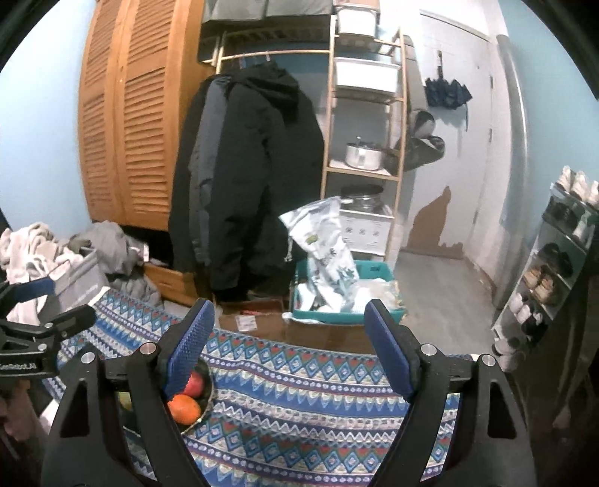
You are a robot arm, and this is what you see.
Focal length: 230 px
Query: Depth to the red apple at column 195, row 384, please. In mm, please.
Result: The camera is 347 mm from the red apple at column 195, row 384.
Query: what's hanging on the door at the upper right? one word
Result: umbrella
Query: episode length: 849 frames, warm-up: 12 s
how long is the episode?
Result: 849 frames
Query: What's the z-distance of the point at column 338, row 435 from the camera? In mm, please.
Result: The depth is 313 mm.
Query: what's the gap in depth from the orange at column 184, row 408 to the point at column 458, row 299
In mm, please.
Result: 879 mm, approximately.
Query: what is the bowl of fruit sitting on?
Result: the bowl is on the blue patterned cloth.
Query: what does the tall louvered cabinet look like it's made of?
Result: it looks like it's made of wood.
